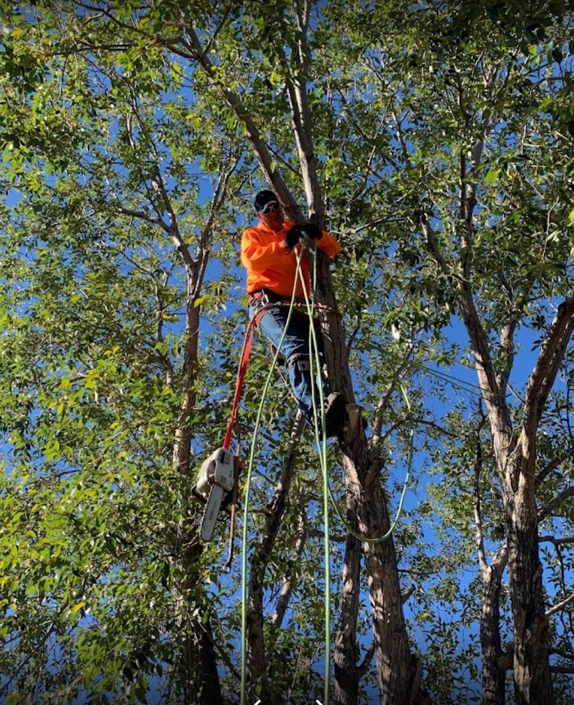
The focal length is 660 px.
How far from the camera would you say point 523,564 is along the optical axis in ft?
18.7

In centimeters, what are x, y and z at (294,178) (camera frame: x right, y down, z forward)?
(8, -197, 751)

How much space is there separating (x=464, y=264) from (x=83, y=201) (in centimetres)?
479

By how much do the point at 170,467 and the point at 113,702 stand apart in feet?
5.53

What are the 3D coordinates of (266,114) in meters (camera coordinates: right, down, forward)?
(-0.15, -1.72, 4.77)

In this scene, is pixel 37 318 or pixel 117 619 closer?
pixel 117 619

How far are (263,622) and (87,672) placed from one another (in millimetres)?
2604

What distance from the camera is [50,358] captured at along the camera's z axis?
722 centimetres

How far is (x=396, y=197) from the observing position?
219 inches

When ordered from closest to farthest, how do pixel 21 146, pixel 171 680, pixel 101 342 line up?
pixel 171 680 < pixel 21 146 < pixel 101 342

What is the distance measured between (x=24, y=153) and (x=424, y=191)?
3355 millimetres

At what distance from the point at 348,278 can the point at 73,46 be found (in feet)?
10.1

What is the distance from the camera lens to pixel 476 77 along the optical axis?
247 inches

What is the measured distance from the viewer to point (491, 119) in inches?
266

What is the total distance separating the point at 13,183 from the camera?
835 cm

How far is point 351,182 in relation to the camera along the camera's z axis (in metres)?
6.08

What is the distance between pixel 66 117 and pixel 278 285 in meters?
4.22

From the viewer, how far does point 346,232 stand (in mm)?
4616

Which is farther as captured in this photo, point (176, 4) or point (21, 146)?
point (21, 146)

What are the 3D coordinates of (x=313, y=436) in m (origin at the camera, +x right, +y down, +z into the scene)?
(0.23, 0.74, 5.85)

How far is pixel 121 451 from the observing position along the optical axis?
5.31m

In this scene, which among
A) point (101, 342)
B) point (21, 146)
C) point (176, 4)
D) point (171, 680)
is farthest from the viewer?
point (101, 342)
